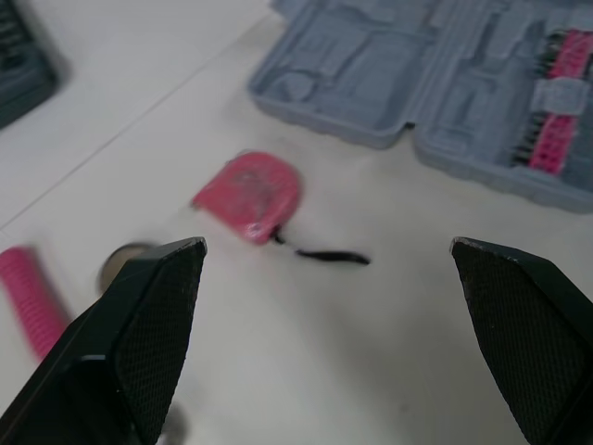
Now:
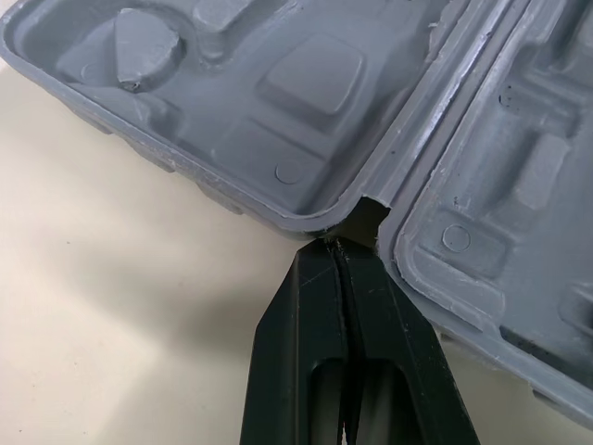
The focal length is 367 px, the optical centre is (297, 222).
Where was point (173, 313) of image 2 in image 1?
[392, 177]
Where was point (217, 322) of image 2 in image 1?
[410, 182]
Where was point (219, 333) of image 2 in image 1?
[410, 186]
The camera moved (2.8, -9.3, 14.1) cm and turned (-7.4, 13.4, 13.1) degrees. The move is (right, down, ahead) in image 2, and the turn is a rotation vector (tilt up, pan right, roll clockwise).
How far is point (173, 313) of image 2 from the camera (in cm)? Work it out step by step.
Same point in image 1: (392, 177)
Lens distortion: small
Corrected for the turn = (392, 177) rotated by (7.4, -13.4, -13.1) degrees = (288, 119)
Shift in y = 119 - 313 = -194 px
Pixels from centre = 119 - 222 = -103 px
Depth = (focal length * move down - pixels from centre * move ahead) / shift = (367 * (-9.3) - (-103) * 14.1) / (-194) = (-3413.1 - (-1452.3)) / (-194) = -1960.8 / (-194) = 10.1 cm
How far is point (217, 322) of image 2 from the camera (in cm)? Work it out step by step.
Same point in image 1: (410, 182)
Lens distortion: small
Corrected for the turn = (410, 182) rotated by (7.4, -13.4, -13.1) degrees = (306, 121)
Shift in y = 121 - 322 = -201 px
Pixels from centre = 121 - 222 = -101 px
Depth = (focal length * move down - pixels from centre * move ahead) / shift = (367 * (-9.3) - (-101) * 14.1) / (-201) = (-3413.1 - (-1424.1)) / (-201) = -1989 / (-201) = 9.9 cm
